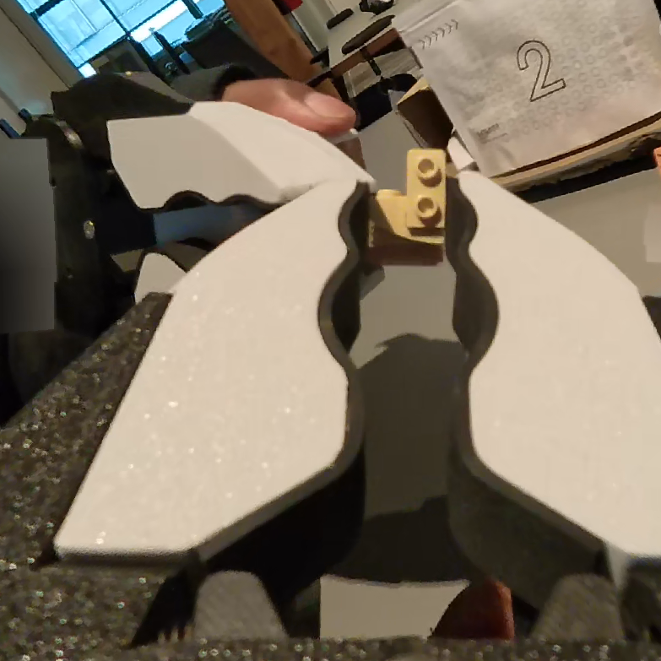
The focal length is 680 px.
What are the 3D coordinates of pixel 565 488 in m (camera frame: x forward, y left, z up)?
(0.070, -0.025, -0.015)

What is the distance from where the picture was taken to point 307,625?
317mm

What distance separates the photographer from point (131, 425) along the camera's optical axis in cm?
8.1

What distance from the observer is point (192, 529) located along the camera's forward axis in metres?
0.070

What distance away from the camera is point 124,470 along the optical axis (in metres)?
0.076

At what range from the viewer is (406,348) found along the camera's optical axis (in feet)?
1.355

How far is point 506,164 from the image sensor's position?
0.491 m

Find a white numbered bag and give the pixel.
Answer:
(537, 69)

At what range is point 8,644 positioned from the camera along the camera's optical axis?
64mm

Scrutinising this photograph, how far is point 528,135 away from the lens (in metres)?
0.464
